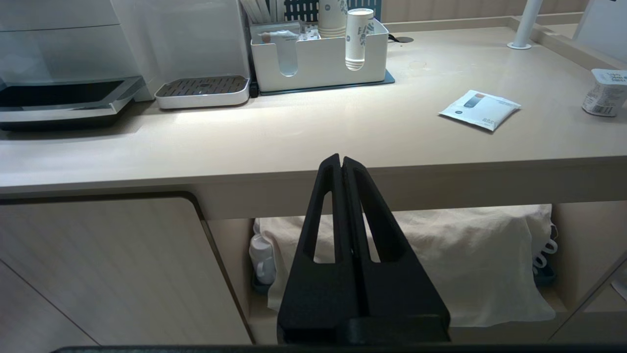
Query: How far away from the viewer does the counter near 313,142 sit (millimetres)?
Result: ~533 mm
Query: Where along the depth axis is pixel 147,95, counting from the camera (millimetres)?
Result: ~682 mm
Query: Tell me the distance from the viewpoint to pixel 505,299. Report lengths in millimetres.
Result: ~785 mm
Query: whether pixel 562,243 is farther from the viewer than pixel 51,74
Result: yes
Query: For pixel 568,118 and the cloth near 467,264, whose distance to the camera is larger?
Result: the cloth near 467,264
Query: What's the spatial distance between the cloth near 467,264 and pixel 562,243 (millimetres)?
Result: ~254 mm
